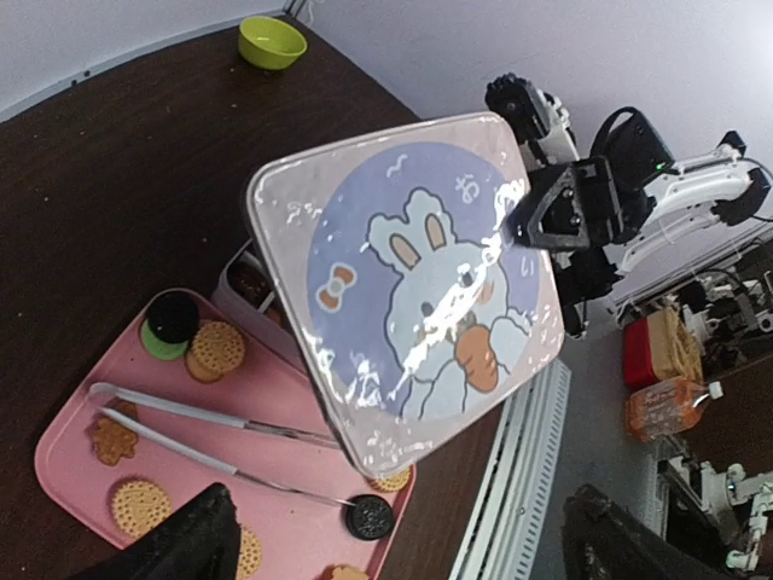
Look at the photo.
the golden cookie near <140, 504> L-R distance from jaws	19.7 centimeters left
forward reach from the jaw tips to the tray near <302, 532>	13.8 centimeters
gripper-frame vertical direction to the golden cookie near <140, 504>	down
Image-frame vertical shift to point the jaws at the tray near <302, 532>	down
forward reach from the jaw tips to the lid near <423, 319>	13.1 centimeters
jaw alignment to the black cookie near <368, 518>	2.9 centimeters left and 23.6 centimeters down
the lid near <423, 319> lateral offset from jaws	1.2 centimeters right
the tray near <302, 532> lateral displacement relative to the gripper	8.5 centimeters left
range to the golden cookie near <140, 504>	24.1 centimeters
